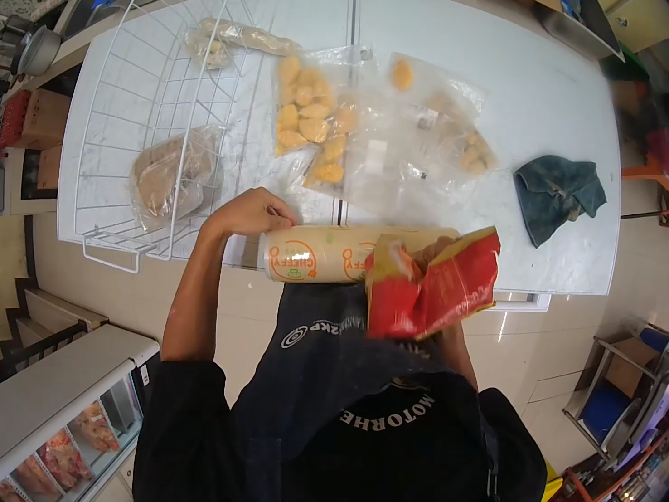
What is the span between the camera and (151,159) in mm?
401

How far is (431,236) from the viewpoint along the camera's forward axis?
1.428 feet

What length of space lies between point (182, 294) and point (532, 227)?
25.52 inches

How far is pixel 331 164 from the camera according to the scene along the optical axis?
1.523 ft

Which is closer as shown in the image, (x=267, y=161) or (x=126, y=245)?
(x=126, y=245)

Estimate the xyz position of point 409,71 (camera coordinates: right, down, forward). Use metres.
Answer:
(0.145, -0.327, 0.427)

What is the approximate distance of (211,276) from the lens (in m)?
0.355

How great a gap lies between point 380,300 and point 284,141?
32.4 centimetres

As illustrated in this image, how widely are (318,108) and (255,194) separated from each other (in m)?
0.191

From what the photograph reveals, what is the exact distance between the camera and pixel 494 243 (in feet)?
0.952

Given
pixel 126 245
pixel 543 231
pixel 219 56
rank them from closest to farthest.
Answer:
pixel 126 245
pixel 219 56
pixel 543 231

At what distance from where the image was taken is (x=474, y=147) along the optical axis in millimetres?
449

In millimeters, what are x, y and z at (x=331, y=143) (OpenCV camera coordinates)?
(-3, -182, 454)

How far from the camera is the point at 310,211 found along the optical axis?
1.644 feet

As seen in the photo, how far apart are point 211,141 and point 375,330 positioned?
43.5 centimetres

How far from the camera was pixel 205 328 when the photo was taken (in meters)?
0.347

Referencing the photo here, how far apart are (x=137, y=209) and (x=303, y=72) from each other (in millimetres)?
386

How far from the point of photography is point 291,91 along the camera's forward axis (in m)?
0.430

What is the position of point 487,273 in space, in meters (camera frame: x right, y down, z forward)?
(0.177, 0.027, 0.288)

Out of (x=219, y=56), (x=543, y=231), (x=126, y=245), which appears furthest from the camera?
(x=543, y=231)

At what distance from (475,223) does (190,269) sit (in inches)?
19.76

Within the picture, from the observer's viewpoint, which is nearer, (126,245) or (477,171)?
(126,245)
